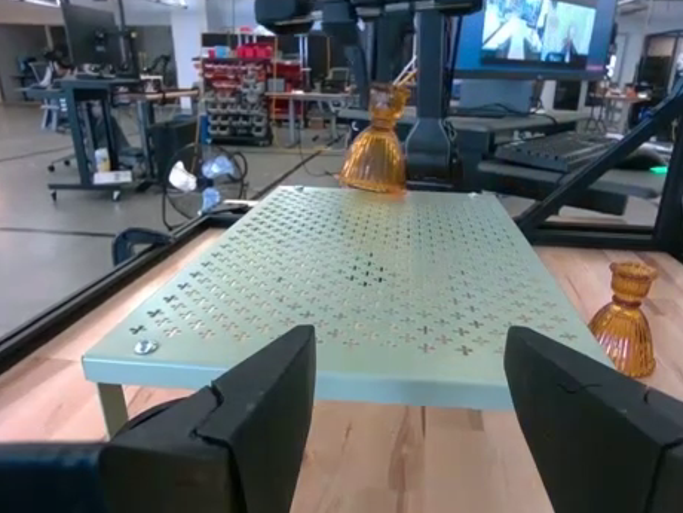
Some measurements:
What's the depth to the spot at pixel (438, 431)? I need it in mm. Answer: About 329 mm.
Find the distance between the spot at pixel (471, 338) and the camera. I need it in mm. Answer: 207 mm, roughly.
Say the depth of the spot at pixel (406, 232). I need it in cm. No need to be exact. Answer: The depth is 33 cm.
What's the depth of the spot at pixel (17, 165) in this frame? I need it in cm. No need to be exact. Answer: The spot at pixel (17, 165) sits about 374 cm away.
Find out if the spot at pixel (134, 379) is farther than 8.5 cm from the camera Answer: yes
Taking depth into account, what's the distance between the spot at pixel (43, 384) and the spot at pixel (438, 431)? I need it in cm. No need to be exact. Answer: Around 31 cm, point to point.
